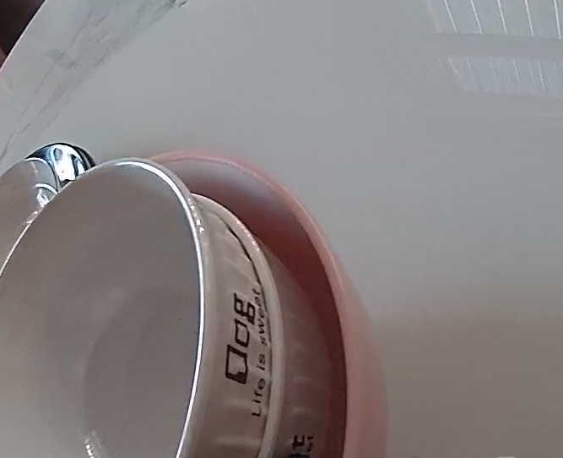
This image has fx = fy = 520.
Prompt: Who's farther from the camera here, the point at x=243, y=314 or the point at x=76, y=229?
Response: The point at x=76, y=229

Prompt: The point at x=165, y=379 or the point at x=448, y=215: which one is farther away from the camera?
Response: The point at x=448, y=215

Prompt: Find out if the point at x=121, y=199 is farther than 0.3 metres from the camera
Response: No

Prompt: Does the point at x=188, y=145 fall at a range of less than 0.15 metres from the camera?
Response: No

